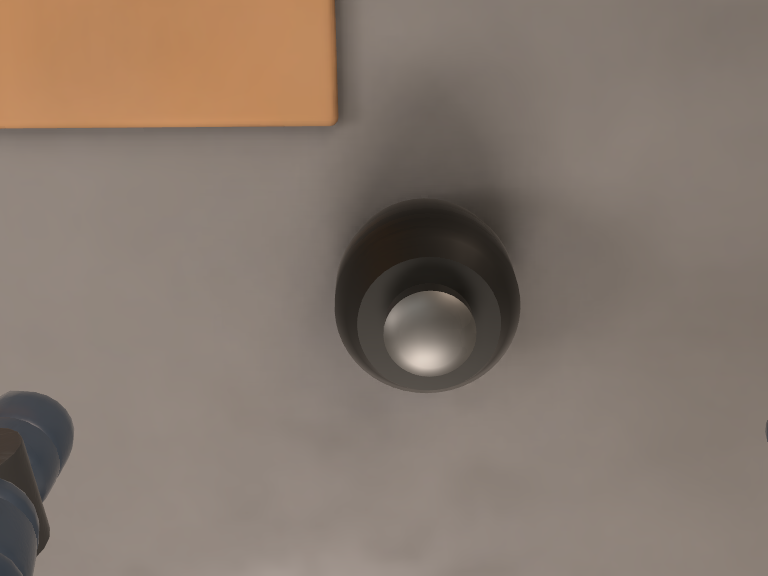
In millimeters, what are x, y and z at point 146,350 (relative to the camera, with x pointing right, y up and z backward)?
(-68, -18, -189)

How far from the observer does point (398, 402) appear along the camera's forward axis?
7.60 inches

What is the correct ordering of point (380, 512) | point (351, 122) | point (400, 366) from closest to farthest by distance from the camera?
point (400, 366) < point (351, 122) < point (380, 512)

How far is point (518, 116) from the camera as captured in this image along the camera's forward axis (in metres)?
0.166

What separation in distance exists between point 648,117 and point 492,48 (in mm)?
43

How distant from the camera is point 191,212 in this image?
176mm

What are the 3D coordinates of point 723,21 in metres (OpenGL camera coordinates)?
(0.081, 0.063, -0.158)

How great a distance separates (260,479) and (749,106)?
16.8cm

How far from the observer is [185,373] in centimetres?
19.2

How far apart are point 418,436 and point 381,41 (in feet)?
0.360

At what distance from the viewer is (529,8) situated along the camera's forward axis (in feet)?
0.519

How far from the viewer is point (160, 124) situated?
164 millimetres

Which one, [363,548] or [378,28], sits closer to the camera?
[378,28]

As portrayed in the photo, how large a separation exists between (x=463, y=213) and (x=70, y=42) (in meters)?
0.102

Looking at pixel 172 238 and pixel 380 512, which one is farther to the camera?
pixel 380 512

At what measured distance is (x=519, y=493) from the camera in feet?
0.663

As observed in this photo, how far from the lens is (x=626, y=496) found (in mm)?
202

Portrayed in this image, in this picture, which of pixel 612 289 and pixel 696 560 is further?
pixel 696 560

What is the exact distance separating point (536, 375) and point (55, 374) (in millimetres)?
138

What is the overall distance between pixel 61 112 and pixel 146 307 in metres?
0.055

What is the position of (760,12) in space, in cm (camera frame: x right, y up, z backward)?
(8.9, 6.5, -15.7)

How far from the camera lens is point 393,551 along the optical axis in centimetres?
21.0

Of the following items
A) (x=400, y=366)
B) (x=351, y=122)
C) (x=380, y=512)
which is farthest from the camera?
(x=380, y=512)
